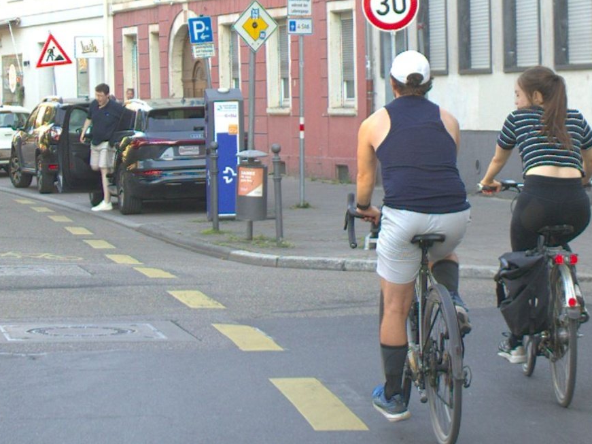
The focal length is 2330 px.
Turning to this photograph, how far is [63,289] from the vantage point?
18.9m

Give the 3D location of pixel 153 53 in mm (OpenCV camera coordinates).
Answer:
(-3285, -3869, 53654)

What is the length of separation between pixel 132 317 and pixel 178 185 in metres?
16.2

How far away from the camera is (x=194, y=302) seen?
1749 cm

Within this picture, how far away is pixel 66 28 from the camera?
5996 centimetres

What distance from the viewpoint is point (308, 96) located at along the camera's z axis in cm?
4277

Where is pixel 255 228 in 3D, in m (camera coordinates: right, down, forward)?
(-0.49, 0.08, 27.98)

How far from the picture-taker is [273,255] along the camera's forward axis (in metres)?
23.8

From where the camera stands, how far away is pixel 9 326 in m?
15.5

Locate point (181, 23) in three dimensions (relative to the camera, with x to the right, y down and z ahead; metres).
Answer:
(-2.45, -4.21, 49.70)

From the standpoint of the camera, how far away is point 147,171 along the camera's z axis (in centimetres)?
3288

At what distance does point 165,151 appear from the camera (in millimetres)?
32210

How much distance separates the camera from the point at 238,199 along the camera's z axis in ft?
98.3
